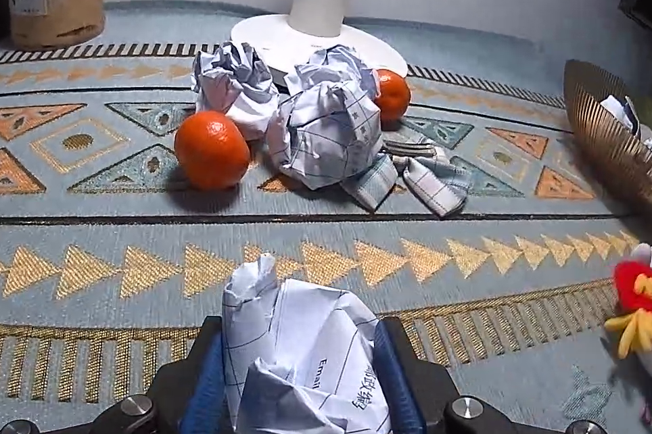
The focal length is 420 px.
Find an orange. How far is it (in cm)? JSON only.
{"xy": [211, 149], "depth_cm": 18.5}
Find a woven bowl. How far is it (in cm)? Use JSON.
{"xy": [621, 161], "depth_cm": 25.4}
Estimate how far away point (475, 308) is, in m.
0.18
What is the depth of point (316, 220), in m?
0.21
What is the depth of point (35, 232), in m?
0.17
